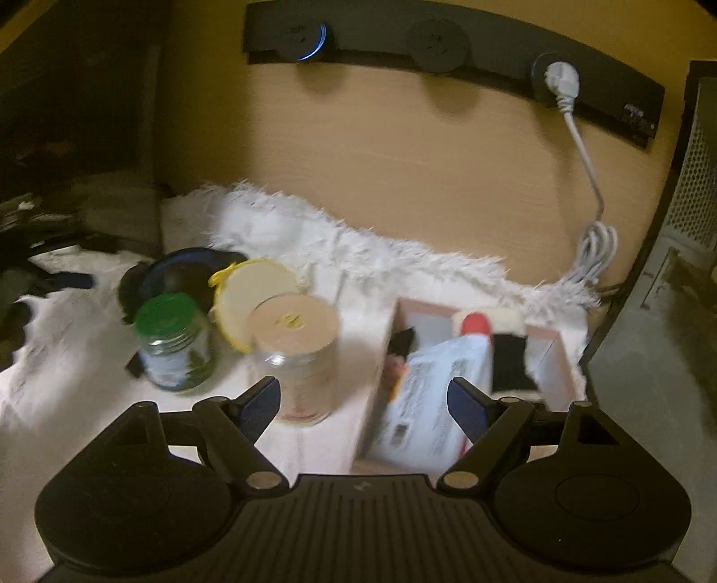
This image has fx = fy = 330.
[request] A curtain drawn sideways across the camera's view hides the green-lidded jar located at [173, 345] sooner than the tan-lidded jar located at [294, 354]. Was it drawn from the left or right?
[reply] left
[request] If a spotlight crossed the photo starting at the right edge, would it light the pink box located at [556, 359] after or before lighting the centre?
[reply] before
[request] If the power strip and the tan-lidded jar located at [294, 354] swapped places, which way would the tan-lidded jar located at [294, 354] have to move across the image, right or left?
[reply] right
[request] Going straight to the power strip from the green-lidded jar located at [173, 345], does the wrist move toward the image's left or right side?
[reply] right
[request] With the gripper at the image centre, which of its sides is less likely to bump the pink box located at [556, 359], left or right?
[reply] left
